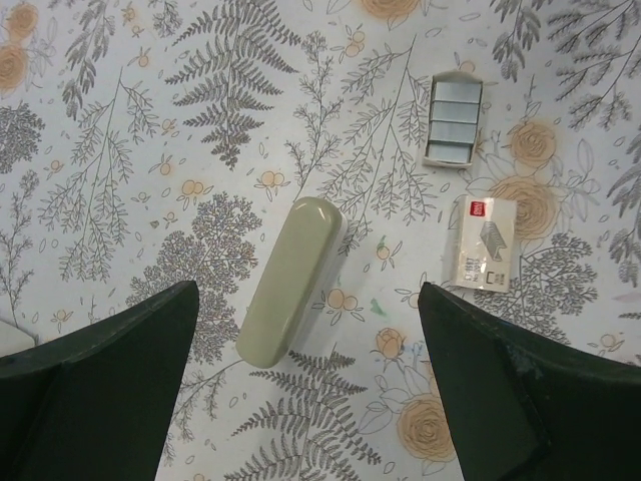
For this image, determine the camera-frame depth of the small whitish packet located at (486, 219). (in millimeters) The range from the camera to the small whitish packet located at (486, 219) is 227 mm.
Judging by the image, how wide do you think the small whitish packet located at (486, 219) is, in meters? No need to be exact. A gripper closing on the small whitish packet located at (486, 219) needs an opening of about 0.03 m.
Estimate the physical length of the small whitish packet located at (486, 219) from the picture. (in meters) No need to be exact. The physical length of the small whitish packet located at (486, 219) comes to roughly 0.05 m.
